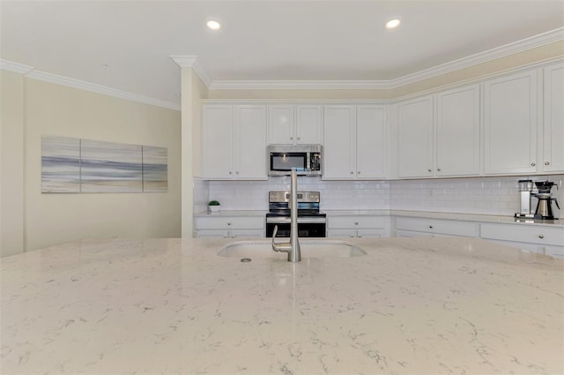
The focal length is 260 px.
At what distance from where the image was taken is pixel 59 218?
3371 millimetres

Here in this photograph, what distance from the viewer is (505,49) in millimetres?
2693

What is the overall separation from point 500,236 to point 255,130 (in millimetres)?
2791

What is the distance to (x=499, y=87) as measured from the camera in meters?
2.59

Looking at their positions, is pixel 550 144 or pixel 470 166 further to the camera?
pixel 470 166

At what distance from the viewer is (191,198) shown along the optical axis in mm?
2902

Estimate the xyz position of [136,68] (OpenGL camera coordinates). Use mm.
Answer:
(-1748, 1426, -3125)

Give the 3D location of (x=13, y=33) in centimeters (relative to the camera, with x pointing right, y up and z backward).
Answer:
(-251, 144, -244)

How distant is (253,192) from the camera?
3627mm

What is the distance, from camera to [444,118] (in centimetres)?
293

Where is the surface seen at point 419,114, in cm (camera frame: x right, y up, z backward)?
(163, 87, -311)

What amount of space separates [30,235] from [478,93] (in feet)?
17.5

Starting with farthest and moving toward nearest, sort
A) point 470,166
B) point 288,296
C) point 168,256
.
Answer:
point 470,166 > point 168,256 > point 288,296

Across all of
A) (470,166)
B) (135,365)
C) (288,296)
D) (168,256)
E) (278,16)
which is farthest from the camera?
(470,166)

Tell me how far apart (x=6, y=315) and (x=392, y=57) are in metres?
3.44

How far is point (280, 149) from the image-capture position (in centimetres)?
329

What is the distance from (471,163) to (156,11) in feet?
10.9

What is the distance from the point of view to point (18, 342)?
0.47 metres

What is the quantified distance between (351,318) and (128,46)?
3.21 metres

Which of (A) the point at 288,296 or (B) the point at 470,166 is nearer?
(A) the point at 288,296

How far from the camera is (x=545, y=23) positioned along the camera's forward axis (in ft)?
7.56

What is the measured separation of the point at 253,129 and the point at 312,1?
157 centimetres
